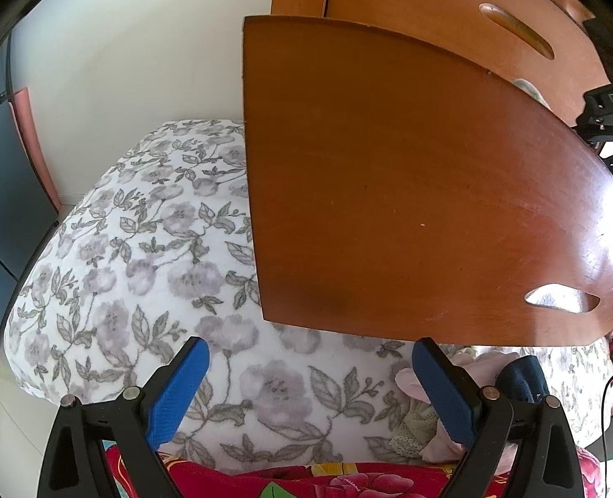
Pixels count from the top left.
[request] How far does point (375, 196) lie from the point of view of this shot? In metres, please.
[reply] Around 0.072 metres
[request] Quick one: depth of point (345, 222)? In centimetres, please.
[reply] Around 8.2 centimetres
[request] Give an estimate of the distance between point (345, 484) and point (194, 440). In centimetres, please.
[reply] Around 16.1 centimetres
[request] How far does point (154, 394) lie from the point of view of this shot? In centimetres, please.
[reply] Around 6.2 centimetres
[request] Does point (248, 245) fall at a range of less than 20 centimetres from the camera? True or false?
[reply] False
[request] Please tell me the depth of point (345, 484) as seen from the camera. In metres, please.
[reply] Around 0.108 metres
